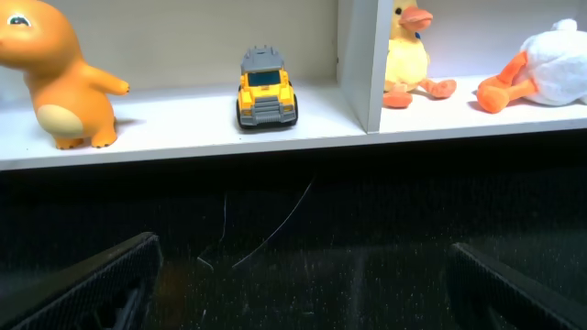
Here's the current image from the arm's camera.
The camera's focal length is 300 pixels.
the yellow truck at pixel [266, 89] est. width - 58 millimeters
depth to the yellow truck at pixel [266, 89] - 307 millimeters
